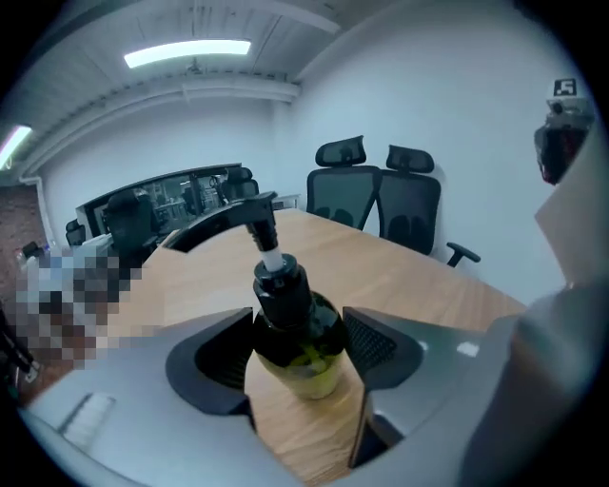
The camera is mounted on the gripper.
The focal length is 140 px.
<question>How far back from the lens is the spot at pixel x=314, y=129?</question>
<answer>It's roughly 1460 mm from the lens.</answer>
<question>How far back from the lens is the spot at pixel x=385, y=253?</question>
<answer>It's roughly 331 mm from the lens.</answer>
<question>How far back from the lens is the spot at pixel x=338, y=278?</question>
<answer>It's roughly 259 mm from the lens.</answer>
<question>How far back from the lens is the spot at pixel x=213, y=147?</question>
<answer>It's roughly 1563 mm from the lens.</answer>
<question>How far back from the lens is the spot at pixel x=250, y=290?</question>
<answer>It's roughly 234 mm from the lens.</answer>
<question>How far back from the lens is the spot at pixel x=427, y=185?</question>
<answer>It's roughly 595 mm from the lens.</answer>
